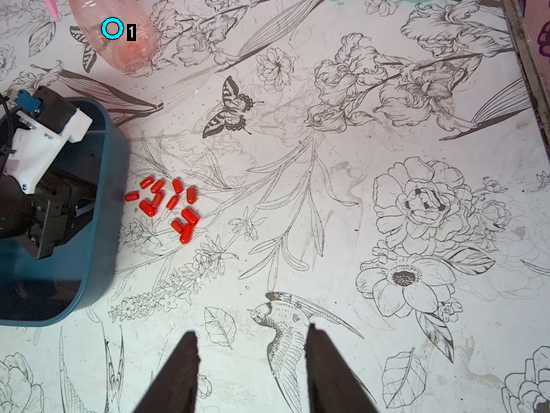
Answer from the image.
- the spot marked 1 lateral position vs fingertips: Left 183 mm.
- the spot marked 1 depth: 371 mm.
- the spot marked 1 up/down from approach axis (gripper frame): Up 87 mm.
